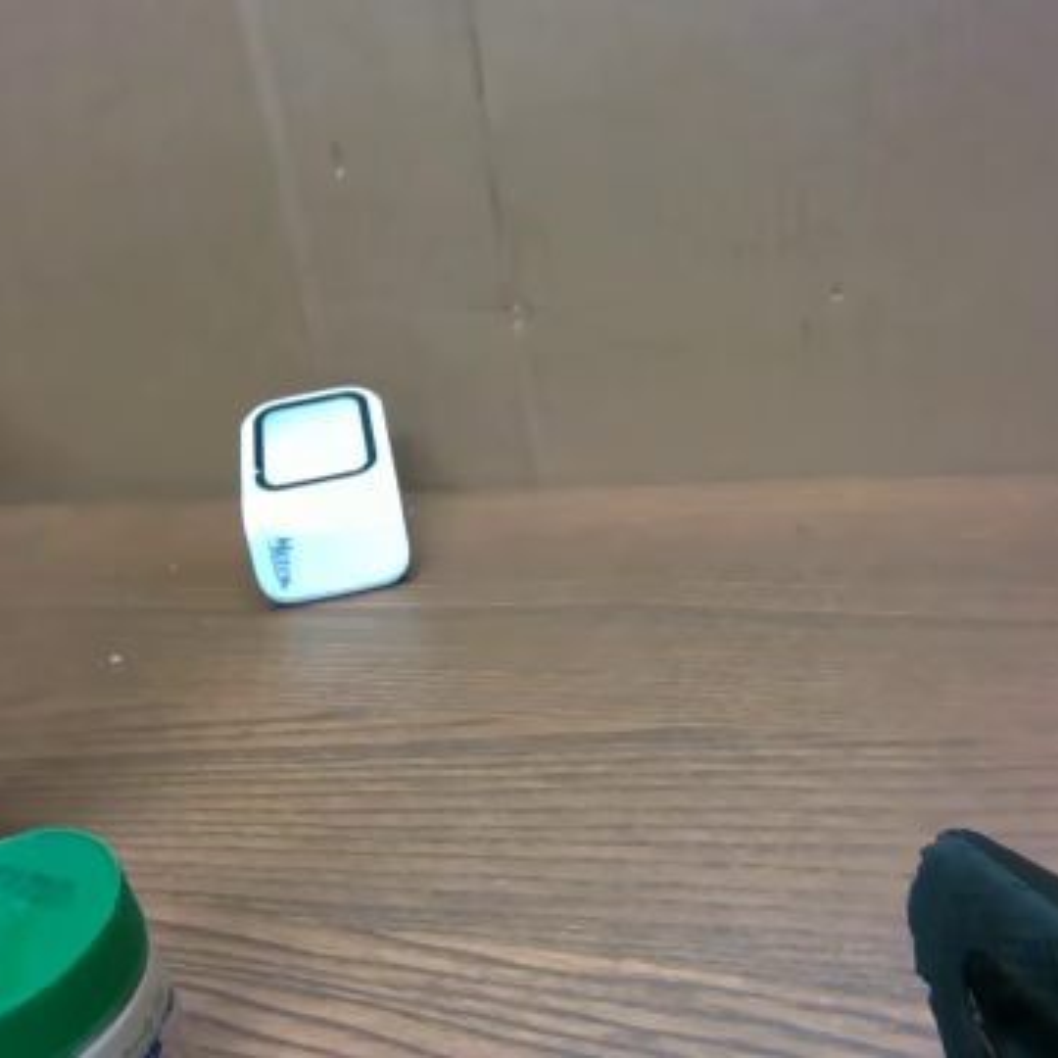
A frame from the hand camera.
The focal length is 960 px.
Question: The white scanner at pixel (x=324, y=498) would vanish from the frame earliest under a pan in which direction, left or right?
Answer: right

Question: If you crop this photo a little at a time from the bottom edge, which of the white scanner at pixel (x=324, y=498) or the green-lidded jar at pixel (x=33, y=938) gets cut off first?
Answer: the green-lidded jar

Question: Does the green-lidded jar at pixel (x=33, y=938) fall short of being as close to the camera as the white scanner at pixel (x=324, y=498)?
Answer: no

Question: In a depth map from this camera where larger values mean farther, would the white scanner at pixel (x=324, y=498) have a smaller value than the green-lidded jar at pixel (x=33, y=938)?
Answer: no

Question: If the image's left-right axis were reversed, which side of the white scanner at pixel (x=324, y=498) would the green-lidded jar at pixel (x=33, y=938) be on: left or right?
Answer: right

